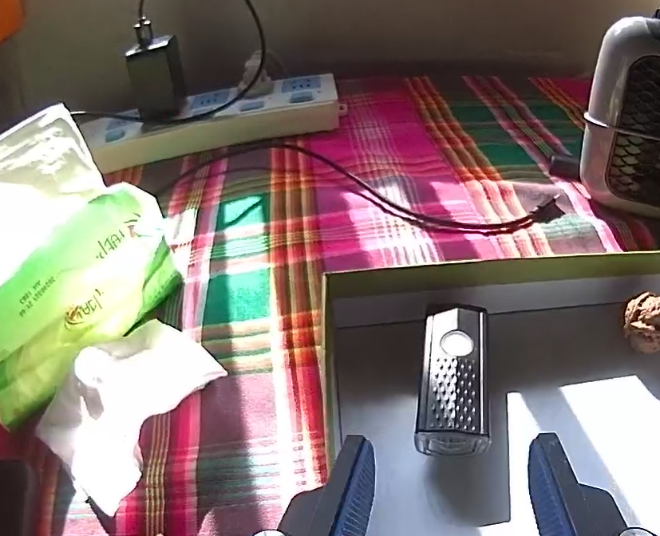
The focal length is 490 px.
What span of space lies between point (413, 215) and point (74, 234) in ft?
0.639

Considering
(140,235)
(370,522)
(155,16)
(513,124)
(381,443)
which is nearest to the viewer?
(370,522)

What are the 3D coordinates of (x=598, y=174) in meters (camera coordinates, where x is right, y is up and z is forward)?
(0.164, 0.063, 0.270)

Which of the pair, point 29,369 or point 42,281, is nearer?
point 29,369

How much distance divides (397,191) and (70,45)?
451 mm

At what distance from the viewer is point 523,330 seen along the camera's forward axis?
0.218 meters

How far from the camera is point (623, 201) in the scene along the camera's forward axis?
26.8 centimetres

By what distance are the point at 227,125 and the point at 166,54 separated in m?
0.082

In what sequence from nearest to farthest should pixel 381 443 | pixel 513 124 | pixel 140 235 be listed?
pixel 381 443, pixel 140 235, pixel 513 124

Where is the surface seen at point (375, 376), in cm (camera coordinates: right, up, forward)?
(1.9, -4.7, 20.9)

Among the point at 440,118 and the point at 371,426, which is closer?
the point at 371,426

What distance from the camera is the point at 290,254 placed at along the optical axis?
0.276 m

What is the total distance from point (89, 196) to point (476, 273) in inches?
8.16

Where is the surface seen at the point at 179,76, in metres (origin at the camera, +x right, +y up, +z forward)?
(-0.139, 0.167, 0.397)

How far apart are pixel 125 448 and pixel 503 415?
15.8 centimetres

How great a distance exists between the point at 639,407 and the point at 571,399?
3.3cm

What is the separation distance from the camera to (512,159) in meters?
0.344

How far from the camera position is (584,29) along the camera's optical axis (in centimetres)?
49.2

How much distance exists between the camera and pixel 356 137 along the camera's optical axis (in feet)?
1.258

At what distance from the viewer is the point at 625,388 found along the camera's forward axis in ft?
0.608

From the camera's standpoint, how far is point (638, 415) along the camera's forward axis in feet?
0.570

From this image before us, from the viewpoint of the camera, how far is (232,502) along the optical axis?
0.174 m
